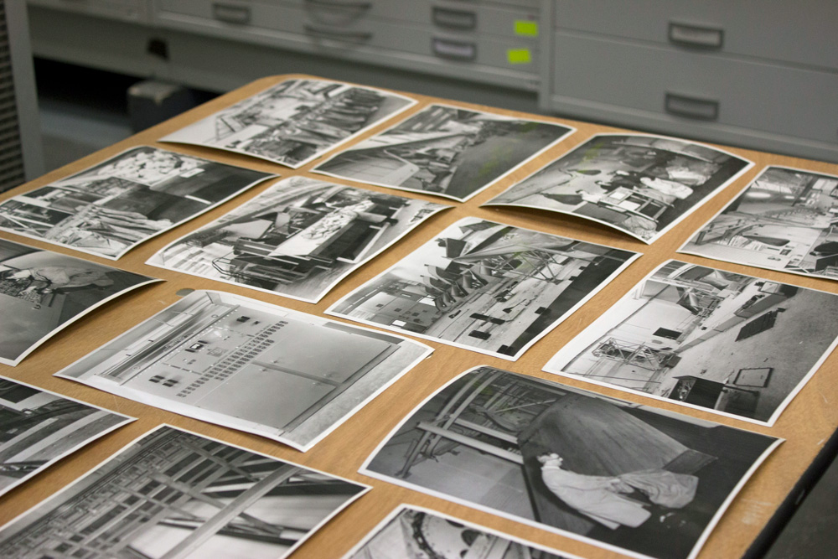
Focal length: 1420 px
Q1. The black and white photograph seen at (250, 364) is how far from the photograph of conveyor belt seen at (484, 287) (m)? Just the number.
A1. 0.24

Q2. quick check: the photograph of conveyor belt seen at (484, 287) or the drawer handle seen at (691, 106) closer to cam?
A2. photograph of conveyor belt

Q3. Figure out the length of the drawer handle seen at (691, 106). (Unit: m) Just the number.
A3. 0.09

